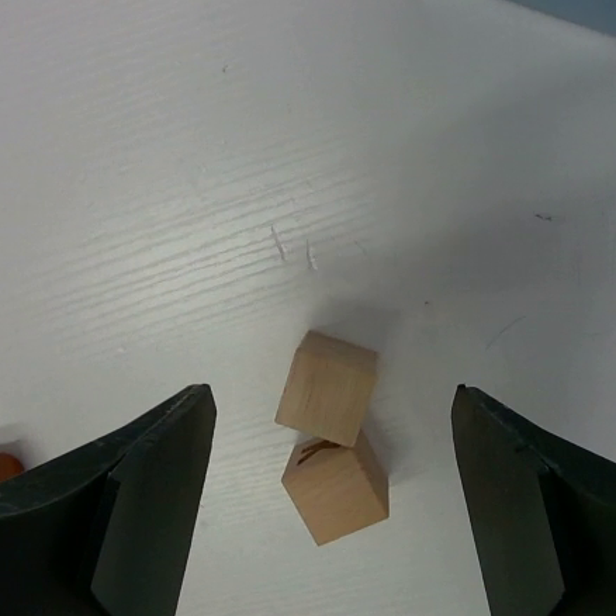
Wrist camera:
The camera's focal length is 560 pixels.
Let's figure out how wide the tan plank-like block near [329, 386] is. [cm]
=> 2.9
